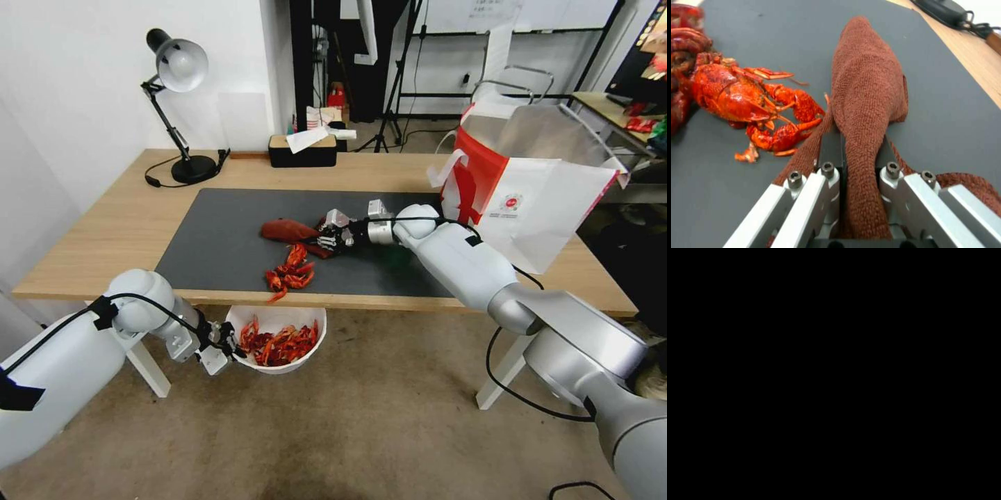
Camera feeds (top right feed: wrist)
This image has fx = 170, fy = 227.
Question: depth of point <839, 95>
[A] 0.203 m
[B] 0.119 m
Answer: [B] 0.119 m

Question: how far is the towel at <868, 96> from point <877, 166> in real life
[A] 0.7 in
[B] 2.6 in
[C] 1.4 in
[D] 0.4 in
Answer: [C] 1.4 in

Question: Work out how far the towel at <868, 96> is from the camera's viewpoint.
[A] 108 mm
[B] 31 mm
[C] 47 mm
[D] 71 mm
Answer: [A] 108 mm

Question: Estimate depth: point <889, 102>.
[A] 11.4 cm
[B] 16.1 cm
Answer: [A] 11.4 cm

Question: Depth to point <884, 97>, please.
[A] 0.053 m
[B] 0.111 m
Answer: [B] 0.111 m

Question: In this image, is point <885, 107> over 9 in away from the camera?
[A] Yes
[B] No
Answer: [B] No

